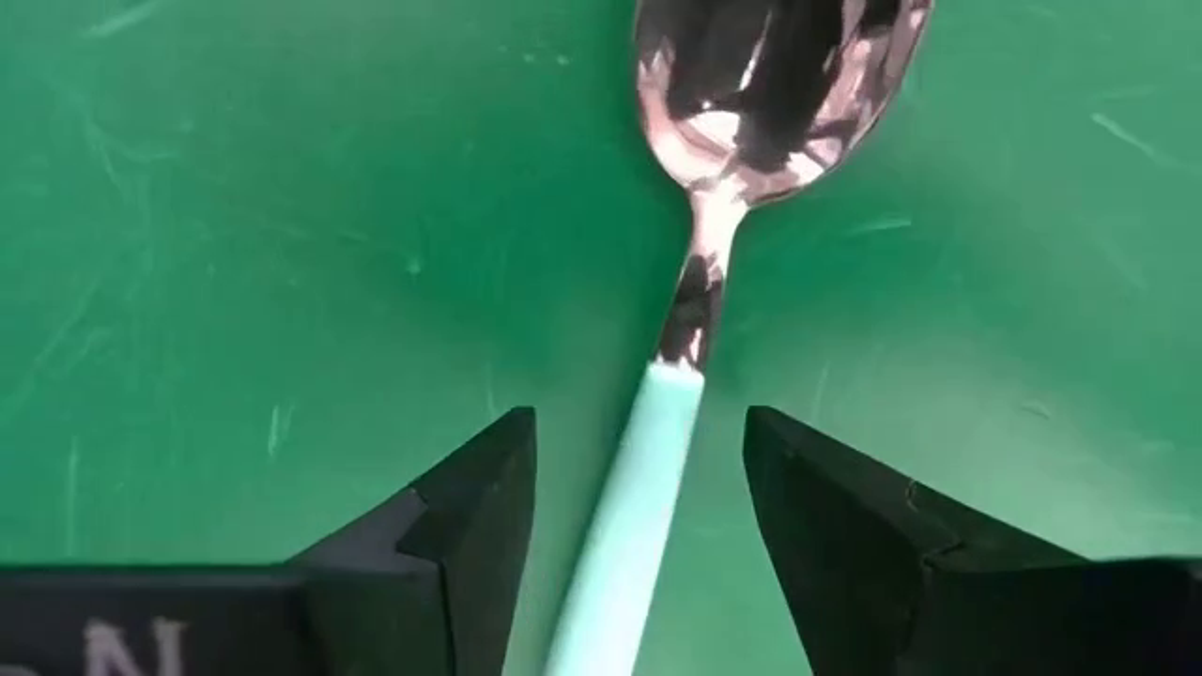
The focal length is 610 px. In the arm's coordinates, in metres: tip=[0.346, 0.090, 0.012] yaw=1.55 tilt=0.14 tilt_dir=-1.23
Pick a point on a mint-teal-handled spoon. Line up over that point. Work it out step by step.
Mint-teal-handled spoon: pixel (705, 282)
Where the gripper would land: (658, 421)
Error right in the picture ≈ 0.007 m
Error up in the picture ≈ 0.027 m
Picture right, in the arm's axes = (cos(yaw), sin(yaw)) = (cos(1.55), sin(1.55)) = (0.021, 1.000)
Picture up, in the arm's axes = (-sin(yaw), cos(yaw)) = (-1.000, 0.021)
Move = error right × picture right + error up × picture up = 0.007 × (0.021, 1.000) + 0.027 × (-1.000, 0.021) = (-0.027, 0.008) m
Target = tip + move = (0.346, 0.090) + (-0.027, 0.008) = (0.319, 0.098) m
Length of the move = √((-0.027)² + 0.008²) = 0.028 m
Lined up before the move (within 0.02 m)? 0.028 ≥ 0.02, so no
